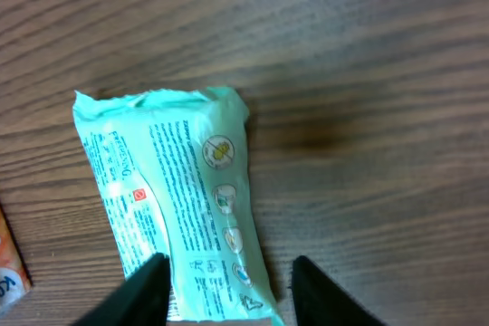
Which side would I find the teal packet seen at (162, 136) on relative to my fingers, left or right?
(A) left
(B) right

A

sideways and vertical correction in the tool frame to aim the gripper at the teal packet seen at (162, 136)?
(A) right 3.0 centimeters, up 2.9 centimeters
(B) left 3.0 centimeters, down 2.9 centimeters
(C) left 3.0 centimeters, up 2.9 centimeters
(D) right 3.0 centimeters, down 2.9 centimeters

C

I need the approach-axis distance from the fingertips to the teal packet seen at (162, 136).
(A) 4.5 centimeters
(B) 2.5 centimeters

A

